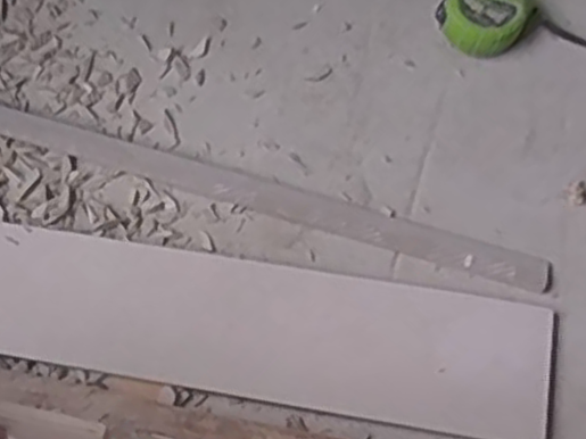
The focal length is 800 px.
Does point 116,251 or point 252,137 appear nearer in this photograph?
point 116,251

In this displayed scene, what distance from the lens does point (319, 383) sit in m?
0.600

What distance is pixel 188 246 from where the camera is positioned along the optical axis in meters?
0.647

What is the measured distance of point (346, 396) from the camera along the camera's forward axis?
0.598 m

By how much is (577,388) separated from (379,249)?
0.177 metres

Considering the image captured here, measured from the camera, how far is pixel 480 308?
628 mm

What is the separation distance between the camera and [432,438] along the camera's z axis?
0.595 metres

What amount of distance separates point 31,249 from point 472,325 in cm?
34.3

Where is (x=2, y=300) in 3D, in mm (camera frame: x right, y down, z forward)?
(-225, 62, 599)

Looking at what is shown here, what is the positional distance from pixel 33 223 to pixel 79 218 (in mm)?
37

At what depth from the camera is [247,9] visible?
0.732 metres

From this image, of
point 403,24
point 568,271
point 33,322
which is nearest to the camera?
point 33,322

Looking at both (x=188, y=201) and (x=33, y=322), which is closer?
(x=33, y=322)

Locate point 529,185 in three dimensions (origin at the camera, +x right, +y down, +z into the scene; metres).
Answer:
(0.184, -0.024, 0.681)

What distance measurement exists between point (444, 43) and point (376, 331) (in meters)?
0.260

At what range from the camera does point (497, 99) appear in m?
0.708

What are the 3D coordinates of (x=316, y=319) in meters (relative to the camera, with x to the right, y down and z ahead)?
(0.017, 0.075, 0.611)

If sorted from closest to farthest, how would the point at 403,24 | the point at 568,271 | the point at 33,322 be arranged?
1. the point at 33,322
2. the point at 568,271
3. the point at 403,24

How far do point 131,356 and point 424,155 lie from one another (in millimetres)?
289

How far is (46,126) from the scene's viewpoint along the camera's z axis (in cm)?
67.2

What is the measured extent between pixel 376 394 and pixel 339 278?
9.1cm

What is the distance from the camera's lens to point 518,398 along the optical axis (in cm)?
60.8
